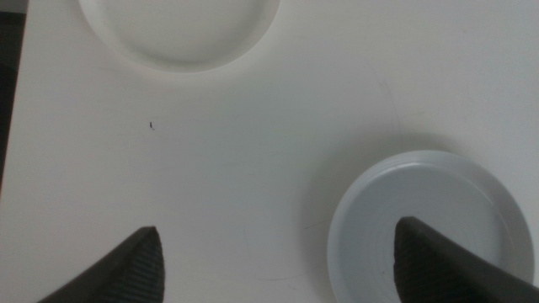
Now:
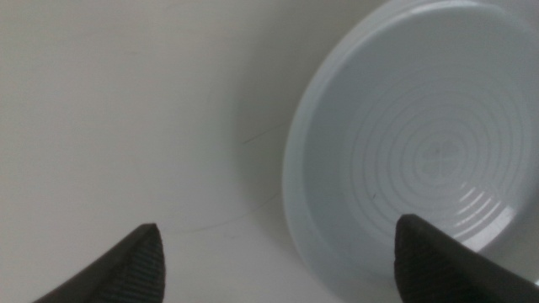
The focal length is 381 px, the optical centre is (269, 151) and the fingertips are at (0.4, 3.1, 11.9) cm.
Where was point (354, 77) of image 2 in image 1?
[367, 198]
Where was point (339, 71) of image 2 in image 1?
[359, 194]
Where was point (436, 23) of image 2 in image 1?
[411, 172]
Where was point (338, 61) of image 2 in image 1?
[358, 188]
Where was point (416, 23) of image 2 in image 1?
[402, 173]
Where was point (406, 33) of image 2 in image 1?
[395, 176]
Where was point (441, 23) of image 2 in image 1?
[414, 172]
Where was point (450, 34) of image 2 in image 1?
[420, 178]
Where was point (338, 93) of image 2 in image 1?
[358, 206]
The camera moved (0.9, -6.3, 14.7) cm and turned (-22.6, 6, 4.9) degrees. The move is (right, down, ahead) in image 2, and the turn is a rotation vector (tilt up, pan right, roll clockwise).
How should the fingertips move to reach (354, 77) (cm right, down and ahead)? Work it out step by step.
Match in image 1: (367, 198)
Lens distortion: small
Corrected for the turn = (367, 198) rotated by (22.6, -6, -4.9) degrees = (325, 38)
Shift in y = 38 - 77 = -39 px
Pixels from centre = 38 - 151 = -113 px
Depth = (focal length * move down - pixels from centre * move ahead) / shift = (381 * (-6.3) - (-113) * 14.7) / (-39) = (-2400.3 - (-1661.1)) / (-39) = -739.2 / (-39) = 19.0 cm
Right of the camera = (x - centre x) * depth / focal length = (354 - 269) * 19.0 / 381 = 4.2 cm
Down from the camera = (y - centre y) * depth / focal length = (77 - 151) * 19.0 / 381 = -3.7 cm
From the fingertips = (right, down, depth) - fingertips = (4.2, -3.7, 19.0) - (0.4, 3.1, 11.9) = (3.8, -6.8, 7.1) cm
Would the fingertips close on that exact spot? no
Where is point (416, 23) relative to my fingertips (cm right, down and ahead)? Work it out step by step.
Match in image 1: (402, 173)
Lens distortion: small
Corrected for the turn = (402, 173) rotated by (22.6, -6, -4.9) degrees = (360, 9)
Shift in x = 360 - 416 = -56 px
Pixels from centre = 360 - 269 = 91 px
Depth = (focal length * move right - pixels from centre * move ahead) / shift = (381 * 0.9 - 91 * 14.7) / (-56) = (342.9 - 1337.7) / (-56) = -994.8 / (-56) = 17.8 cm
Right of the camera = (x - centre x) * depth / focal length = (416 - 269) * 17.8 / 381 = 6.9 cm
Down from the camera = (y - centre y) * depth / focal length = (23 - 151) * 17.8 / 381 = -6.0 cm
From the fingertips = (right, down, depth) - fingertips = (6.9, -6.0, 17.8) - (0.4, 3.1, 11.9) = (6.5, -9.1, 5.9) cm
Would the fingertips close on that exact spot? no
